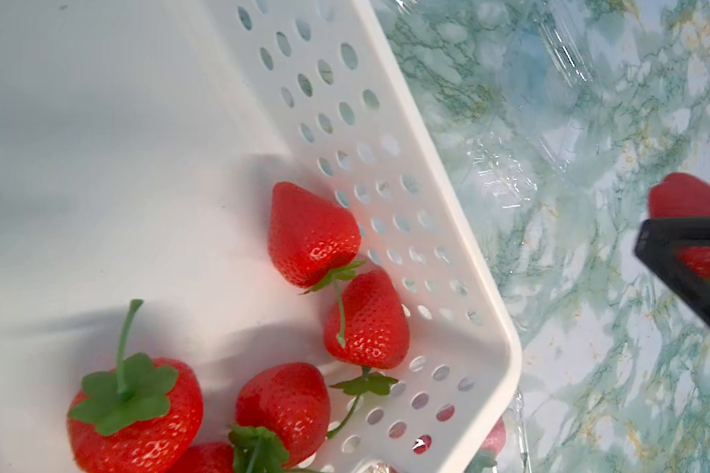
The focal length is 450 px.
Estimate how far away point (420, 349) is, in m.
0.226
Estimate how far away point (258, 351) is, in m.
0.205
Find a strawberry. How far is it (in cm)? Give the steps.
Location: (138, 404)
Edges: (92, 373), (194, 437)
Apparent span = sqrt((194 - 92)^2 + (437 - 373)^2) = 120 px
Physical span ≈ 3.8 cm
Depth = focal length * physical span / apparent span = 450 * 3.8 / 120 = 14.2 cm
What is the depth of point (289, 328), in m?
0.214
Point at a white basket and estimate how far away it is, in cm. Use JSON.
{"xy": [25, 117], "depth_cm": 15.2}
